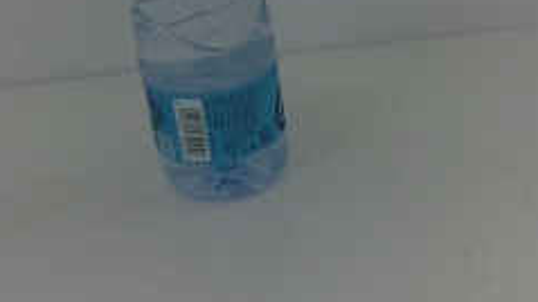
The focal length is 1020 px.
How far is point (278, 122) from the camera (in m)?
0.49
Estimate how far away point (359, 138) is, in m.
0.53
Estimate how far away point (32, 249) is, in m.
0.48
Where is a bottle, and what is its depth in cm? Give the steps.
Location: (199, 5)
Edges: (136, 31), (270, 12)
Size in pixels = √((270 − 136)² + (31 − 12)²) = 135 px
True size ≈ 6.2 cm
Distance = focal length × true size / size in pixels = 1020 × 6.2 / 135 = 46.8 cm
